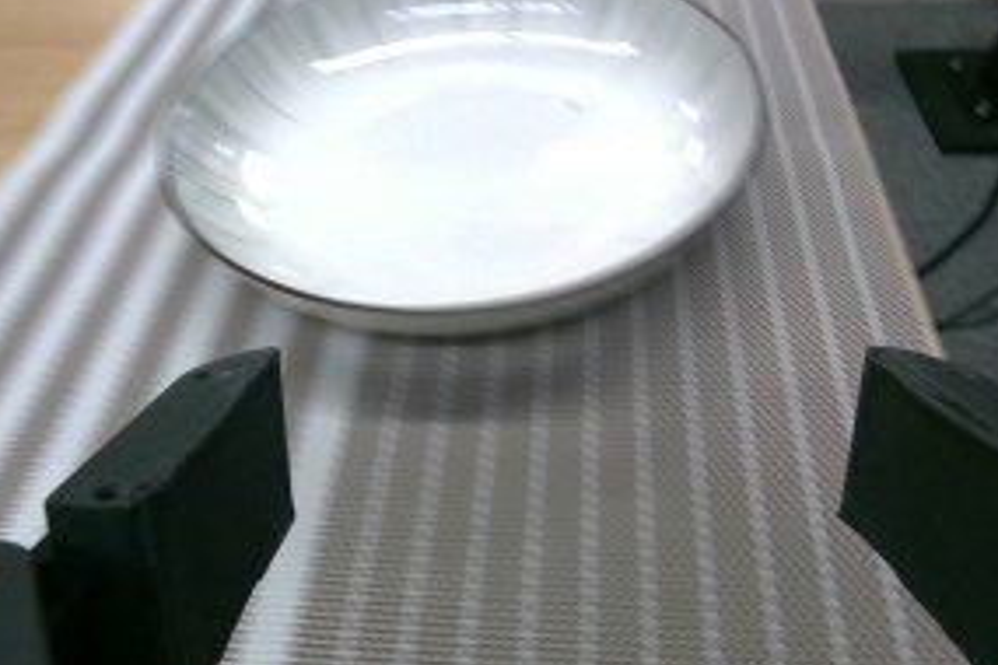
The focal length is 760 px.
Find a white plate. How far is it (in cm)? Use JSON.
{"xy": [460, 145], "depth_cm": 26.1}
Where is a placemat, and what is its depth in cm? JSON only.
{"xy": [572, 582], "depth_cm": 16.7}
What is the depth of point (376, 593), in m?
0.169
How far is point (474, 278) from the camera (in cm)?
22.2
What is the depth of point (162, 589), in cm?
6.8
